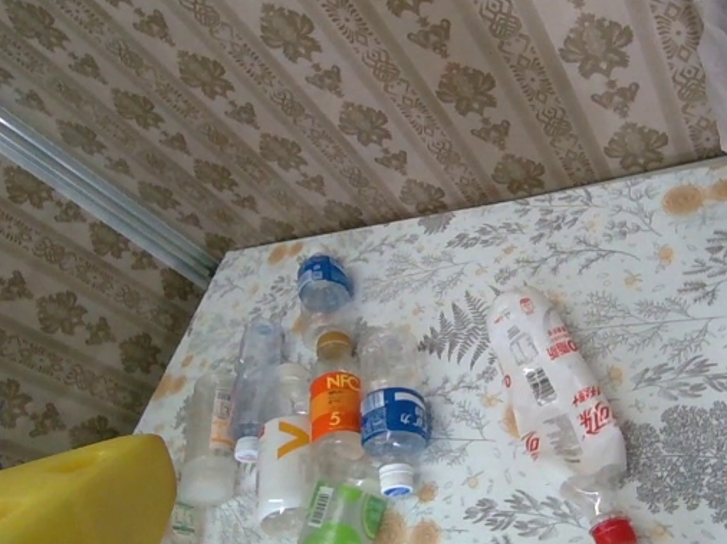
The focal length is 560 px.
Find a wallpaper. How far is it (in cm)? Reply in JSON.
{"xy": [276, 69], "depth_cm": 62.5}
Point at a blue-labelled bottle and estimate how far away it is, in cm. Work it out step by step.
Location: (394, 409)
Endpoints: (362, 413), (427, 410)
Apparent span = √((427 - 362)² + (413 - 410)²) = 65 px
Physical span ≈ 6.2 cm
Depth = focal length · physical span / apparent span = 560 · 6.2 / 65 = 53.4 cm
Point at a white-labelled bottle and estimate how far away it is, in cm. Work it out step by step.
Location: (209, 467)
Endpoints: (204, 505), (219, 373)
Apparent span = √((219 - 204)² + (505 - 373)²) = 133 px
Physical span ≈ 16.2 cm
Depth = focal length · physical span / apparent span = 560 · 16.2 / 133 = 68.2 cm
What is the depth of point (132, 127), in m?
0.757
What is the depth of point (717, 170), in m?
0.569
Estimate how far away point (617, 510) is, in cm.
42.8
